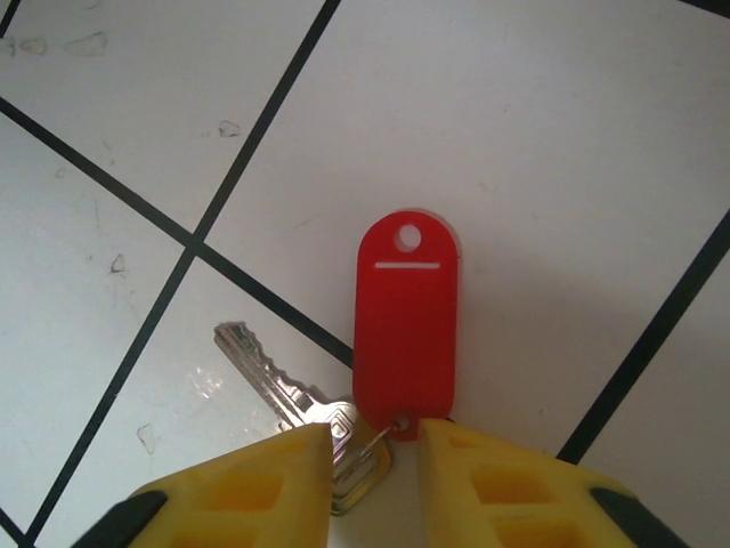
> Within 4.1 cm, is the end effector aimed at the red-headed key at (405, 321)? Answer yes or no.
Yes.
> Gripper pointing at the silvery key at (268, 370) with under 4.8 cm of offset from its axis? Answer yes or no.
Yes.
> Determine if the end effector, advanced 3.8 cm along its pointing direction, would still be short of the red-headed key at (405, 321). Answer yes or no.
No.
> Along the approach direction, how far is the silvery key at (268, 370) past the fingertips in centimeters? Roughly is fine.
2 cm.
